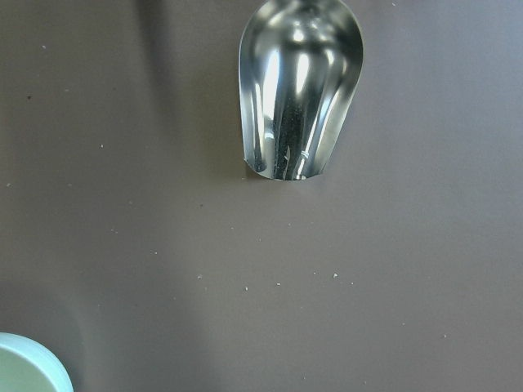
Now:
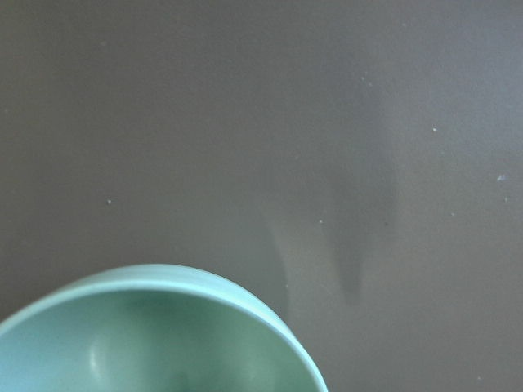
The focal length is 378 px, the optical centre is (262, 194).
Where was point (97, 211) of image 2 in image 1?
out of view
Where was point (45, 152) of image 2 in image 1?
out of view
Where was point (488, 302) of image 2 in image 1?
[207, 348]
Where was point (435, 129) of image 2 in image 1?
[155, 252]
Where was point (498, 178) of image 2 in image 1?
[198, 276]
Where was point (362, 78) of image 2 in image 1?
[111, 229]
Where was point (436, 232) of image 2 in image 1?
[166, 308]
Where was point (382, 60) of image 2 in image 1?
[121, 220]
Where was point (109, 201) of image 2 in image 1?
out of view
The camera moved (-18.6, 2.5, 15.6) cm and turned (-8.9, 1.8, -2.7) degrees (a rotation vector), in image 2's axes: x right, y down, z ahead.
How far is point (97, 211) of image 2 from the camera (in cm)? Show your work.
Match in image 1: out of view, so can't triangulate
Depth by eye ≈ 16.7 cm
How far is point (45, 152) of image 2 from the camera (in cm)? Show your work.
Match in image 1: out of view, so can't triangulate
Depth by eye ≈ 15.9 cm
